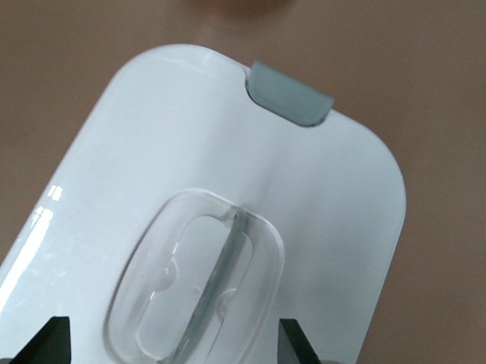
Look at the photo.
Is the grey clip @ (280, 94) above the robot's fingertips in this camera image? yes
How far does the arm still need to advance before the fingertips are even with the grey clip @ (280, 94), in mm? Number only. 106
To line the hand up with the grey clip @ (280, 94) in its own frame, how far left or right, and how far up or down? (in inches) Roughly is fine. right 3 and up 5
